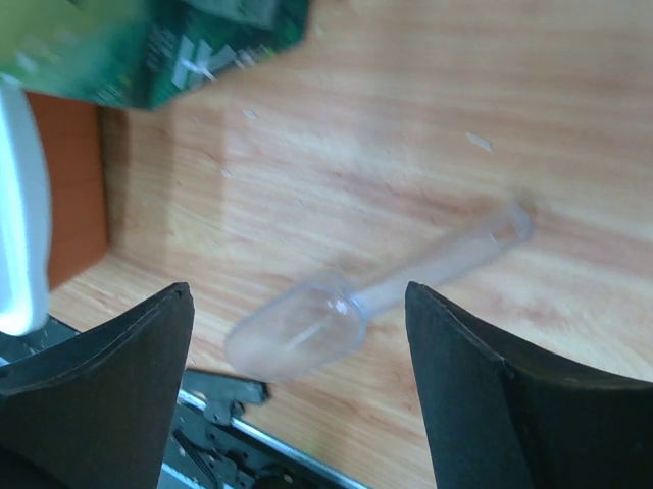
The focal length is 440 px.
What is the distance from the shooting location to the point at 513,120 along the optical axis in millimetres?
252

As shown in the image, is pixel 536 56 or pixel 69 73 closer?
pixel 69 73

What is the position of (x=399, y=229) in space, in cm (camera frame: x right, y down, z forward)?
(4.9, -1.0, 30.0)

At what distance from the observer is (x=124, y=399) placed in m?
0.092

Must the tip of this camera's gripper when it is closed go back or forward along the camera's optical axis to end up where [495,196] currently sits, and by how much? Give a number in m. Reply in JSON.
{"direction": "forward", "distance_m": 0.119}

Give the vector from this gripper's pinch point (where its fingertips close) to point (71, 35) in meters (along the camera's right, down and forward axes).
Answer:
(-0.104, -0.116, 0.047)

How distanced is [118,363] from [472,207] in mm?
234

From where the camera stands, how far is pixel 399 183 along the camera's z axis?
11.45 inches

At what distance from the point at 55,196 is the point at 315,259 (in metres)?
0.224

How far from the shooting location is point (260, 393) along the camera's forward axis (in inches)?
15.52

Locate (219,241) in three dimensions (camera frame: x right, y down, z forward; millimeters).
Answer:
(-92, -2, 372)

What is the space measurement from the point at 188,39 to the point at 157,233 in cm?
20.5

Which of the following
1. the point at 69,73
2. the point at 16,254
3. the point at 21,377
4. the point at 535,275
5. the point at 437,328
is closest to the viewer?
the point at 21,377

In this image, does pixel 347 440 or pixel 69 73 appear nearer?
pixel 69 73

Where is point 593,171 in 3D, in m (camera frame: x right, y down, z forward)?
(0.143, -0.039, 0.244)

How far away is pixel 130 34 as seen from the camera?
0.219 metres

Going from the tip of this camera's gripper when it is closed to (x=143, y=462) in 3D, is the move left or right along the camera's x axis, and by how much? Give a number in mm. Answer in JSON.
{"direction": "left", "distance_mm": 29}

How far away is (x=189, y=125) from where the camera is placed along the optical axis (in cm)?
35.0

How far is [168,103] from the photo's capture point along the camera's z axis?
0.353 metres

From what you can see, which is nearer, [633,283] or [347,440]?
[633,283]

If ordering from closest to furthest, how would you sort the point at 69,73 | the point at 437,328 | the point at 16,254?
the point at 437,328 → the point at 69,73 → the point at 16,254

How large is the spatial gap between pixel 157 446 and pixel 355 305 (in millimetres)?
229

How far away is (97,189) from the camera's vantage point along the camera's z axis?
0.397m

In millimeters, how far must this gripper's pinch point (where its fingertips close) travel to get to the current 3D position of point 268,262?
210

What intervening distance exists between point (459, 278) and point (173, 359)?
211mm

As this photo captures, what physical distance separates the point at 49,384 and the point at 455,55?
0.258 m

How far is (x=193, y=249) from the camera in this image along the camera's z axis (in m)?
0.389
